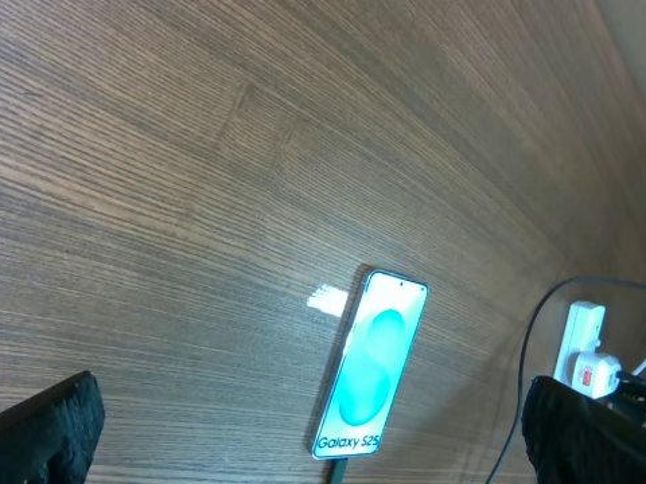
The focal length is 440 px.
forward gap from the gripper tips along the gripper's axis to the phone located at x=392, y=297 - 208 mm
the phone located at x=392, y=297 left/right of gripper - right
